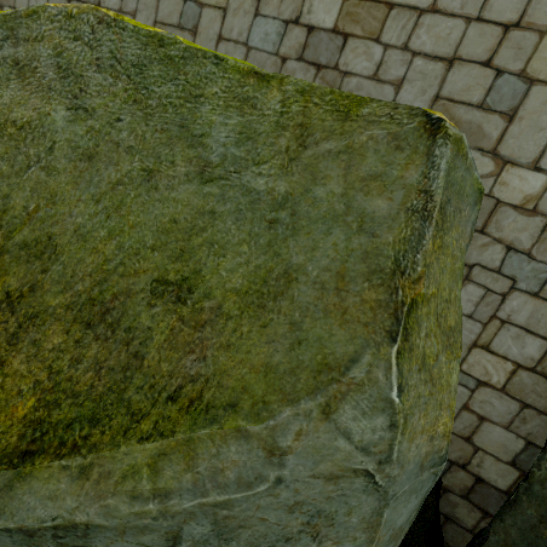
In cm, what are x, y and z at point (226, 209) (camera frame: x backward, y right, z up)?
(-202, -25, 32)

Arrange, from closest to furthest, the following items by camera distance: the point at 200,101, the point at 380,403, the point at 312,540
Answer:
1. the point at 380,403
2. the point at 312,540
3. the point at 200,101

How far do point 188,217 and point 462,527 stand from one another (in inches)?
200

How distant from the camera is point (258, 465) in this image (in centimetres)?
160

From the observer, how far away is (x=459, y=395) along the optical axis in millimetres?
4524

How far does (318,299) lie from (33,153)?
74.0 inches

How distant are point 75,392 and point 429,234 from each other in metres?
1.76

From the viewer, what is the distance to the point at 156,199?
211cm

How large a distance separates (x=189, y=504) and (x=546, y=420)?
4.16 m

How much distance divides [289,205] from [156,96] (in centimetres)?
104

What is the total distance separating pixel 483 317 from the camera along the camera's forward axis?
4.32 m

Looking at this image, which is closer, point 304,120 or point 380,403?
point 380,403

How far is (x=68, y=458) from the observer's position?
159cm

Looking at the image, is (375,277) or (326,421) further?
(375,277)

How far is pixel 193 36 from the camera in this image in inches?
208

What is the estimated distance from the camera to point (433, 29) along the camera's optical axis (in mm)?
4153

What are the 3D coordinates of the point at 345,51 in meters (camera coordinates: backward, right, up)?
(-4.51, 0.77, 2.43)

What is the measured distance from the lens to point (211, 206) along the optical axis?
2.04m

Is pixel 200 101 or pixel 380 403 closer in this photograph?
pixel 380 403

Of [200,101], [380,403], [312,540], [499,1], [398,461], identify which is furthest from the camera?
[499,1]

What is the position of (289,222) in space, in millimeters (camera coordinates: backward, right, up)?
(-1902, 72, 242)

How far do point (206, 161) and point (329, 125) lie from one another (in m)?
0.66

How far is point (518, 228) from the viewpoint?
13.4ft
